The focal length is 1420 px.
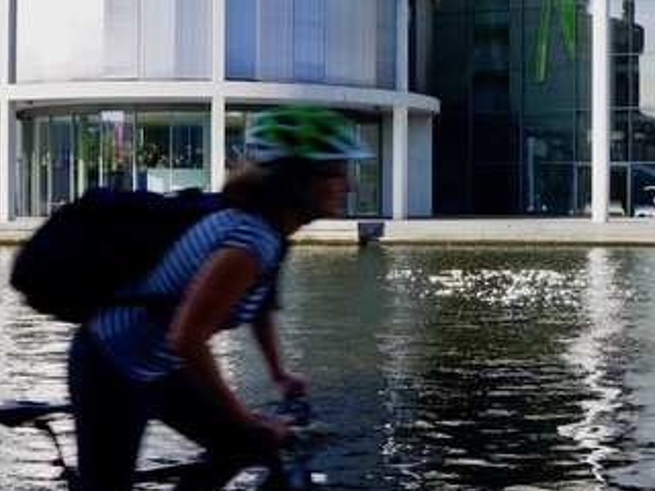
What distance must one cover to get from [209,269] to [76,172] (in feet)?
138

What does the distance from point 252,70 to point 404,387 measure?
31661mm

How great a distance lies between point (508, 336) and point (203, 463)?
10.8 m

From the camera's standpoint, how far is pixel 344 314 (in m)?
16.9

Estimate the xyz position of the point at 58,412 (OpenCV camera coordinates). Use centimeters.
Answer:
(-73, 45, 397)

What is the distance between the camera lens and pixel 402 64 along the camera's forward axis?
147 ft

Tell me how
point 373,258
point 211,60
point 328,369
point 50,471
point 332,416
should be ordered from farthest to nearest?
point 211,60
point 373,258
point 328,369
point 332,416
point 50,471

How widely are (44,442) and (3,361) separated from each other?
149 inches

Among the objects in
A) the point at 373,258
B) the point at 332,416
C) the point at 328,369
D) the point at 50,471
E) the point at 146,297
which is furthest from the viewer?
the point at 373,258

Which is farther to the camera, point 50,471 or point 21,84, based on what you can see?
point 21,84

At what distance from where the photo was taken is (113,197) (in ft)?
12.8

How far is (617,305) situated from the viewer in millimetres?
17644

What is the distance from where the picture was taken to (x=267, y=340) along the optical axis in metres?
4.25

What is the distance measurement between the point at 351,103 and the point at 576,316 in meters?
27.8

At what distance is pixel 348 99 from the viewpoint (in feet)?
142

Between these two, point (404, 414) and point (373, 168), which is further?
point (373, 168)

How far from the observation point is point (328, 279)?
22.5 m

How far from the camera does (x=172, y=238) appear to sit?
383 centimetres

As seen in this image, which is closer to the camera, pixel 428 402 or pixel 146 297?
pixel 146 297

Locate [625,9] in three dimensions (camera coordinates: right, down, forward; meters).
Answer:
(9.84, -7.82, 46.33)

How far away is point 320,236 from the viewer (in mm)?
33276

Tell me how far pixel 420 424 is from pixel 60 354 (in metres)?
4.70

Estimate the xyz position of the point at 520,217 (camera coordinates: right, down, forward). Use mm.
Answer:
(6454, -920, 47197)
